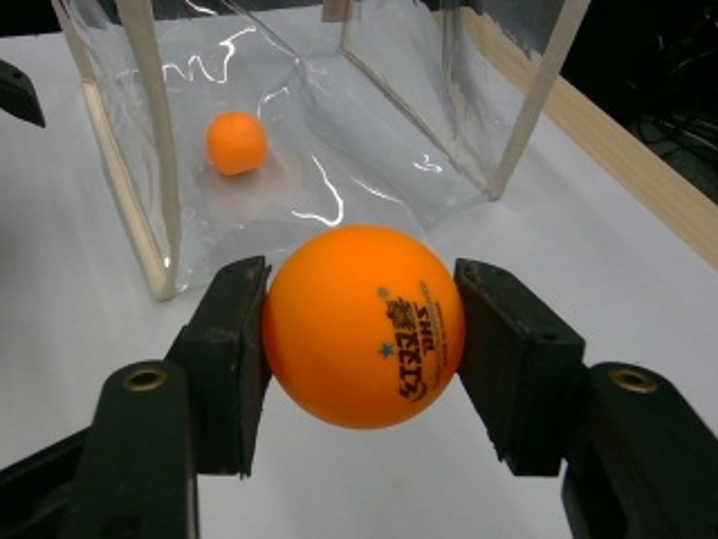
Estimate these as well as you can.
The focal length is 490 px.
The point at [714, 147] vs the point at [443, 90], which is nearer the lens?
point at [443, 90]
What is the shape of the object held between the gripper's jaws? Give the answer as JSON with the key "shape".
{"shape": "sphere"}
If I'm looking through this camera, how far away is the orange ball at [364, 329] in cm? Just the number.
6.9
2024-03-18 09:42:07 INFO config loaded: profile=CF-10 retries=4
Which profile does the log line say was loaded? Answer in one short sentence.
The log line says profile CF-10 was loaded.
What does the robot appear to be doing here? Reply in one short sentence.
It seems to be putting items into a clear plastic container or bag.
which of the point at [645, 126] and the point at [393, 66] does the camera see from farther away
point at [645, 126]
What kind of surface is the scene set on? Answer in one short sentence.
The scene is on a plain white or pale grey surface.
